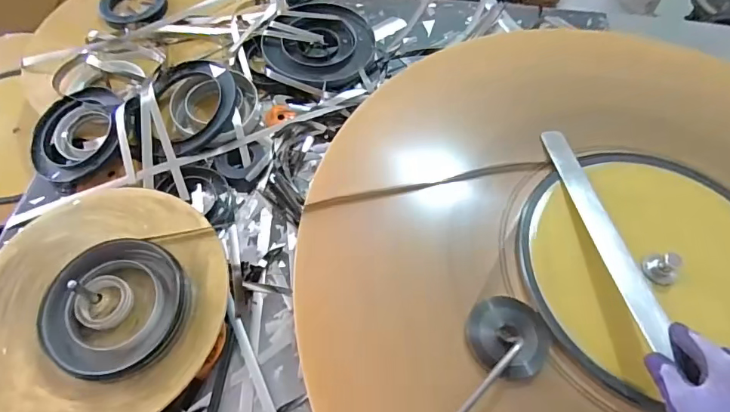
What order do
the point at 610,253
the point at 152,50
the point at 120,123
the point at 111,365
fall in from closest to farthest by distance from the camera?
the point at 111,365, the point at 610,253, the point at 120,123, the point at 152,50

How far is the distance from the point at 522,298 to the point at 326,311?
22.0 centimetres

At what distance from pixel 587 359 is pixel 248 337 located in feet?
1.23

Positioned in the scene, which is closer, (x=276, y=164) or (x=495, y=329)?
(x=495, y=329)

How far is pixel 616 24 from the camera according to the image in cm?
162.0

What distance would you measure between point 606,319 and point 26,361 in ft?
2.06

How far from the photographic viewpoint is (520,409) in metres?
0.48

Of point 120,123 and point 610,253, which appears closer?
point 610,253

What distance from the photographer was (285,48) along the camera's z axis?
747 mm

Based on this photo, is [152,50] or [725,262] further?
[152,50]

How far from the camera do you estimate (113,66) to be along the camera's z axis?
698 mm

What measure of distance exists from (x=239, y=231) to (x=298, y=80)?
26.9cm

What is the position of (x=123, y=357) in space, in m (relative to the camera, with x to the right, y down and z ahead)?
(-0.259, 0.162, 0.478)

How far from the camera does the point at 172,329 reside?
49.7cm

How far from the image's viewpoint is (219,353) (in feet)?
1.73

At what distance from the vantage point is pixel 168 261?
52.5 centimetres

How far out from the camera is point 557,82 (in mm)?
648

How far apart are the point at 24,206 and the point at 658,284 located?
2.704 ft

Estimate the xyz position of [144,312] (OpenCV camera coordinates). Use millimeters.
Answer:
(-250, 120, 504)

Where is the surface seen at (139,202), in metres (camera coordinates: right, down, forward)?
(-0.295, -0.004, 0.573)

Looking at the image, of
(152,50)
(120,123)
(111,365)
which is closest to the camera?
(111,365)

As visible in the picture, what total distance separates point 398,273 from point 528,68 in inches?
14.43

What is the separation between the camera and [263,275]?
1.926 ft
